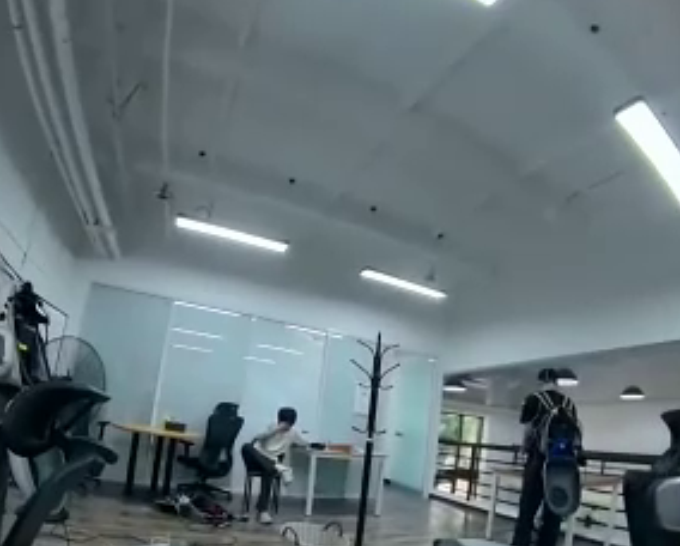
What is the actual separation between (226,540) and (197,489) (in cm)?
128.9

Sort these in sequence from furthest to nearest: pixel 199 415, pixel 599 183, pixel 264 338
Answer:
pixel 264 338
pixel 199 415
pixel 599 183

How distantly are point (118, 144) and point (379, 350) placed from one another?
3.02 metres

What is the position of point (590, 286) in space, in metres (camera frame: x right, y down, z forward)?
(3.017, 0.024, 3.988)

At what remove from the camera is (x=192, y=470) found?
3.64 metres

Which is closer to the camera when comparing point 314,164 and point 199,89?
point 199,89

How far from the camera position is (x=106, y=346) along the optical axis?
3.84m

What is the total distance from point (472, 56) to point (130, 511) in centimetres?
472.1

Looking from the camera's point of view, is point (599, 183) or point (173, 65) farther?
point (599, 183)

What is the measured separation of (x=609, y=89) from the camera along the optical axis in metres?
2.55

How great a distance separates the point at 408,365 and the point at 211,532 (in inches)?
162.58

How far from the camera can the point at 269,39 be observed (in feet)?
8.93

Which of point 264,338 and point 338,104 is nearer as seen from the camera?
point 338,104

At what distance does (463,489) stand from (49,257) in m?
6.25

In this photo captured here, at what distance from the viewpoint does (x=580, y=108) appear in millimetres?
2823

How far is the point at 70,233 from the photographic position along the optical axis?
3.66 metres

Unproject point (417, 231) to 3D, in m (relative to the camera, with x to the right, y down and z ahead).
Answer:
(1.063, -0.594, 5.062)

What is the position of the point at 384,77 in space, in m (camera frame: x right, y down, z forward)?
(0.370, -1.645, 3.009)

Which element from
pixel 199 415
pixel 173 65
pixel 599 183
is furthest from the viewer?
pixel 199 415

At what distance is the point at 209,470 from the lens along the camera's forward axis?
131.16 inches

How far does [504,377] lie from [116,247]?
18.497 ft

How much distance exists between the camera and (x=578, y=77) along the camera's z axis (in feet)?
8.43

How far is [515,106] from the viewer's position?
301.1 centimetres
